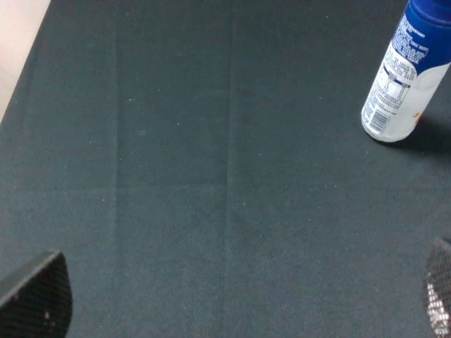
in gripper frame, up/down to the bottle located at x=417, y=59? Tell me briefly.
Estimate: 26 millimetres up.
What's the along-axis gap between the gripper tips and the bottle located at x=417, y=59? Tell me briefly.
Roughly 229 millimetres ahead of the tips.
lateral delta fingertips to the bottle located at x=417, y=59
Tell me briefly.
From here, 139 millimetres right.
